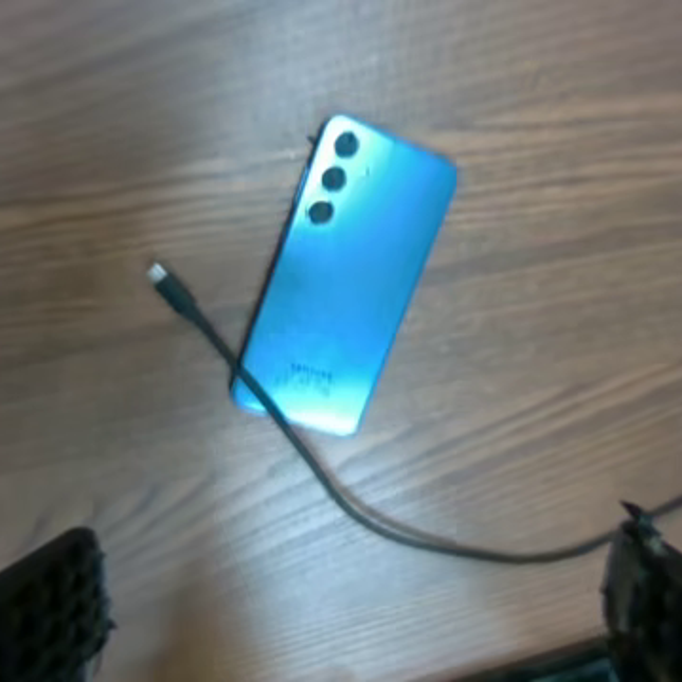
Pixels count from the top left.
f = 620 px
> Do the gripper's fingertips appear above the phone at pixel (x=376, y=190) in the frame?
no
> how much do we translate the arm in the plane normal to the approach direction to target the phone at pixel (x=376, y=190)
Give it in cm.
right by 2.0 centimeters and up by 0.5 centimeters
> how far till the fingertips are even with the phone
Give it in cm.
about 23.8 centimeters
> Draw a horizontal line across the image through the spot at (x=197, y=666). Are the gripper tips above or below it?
above
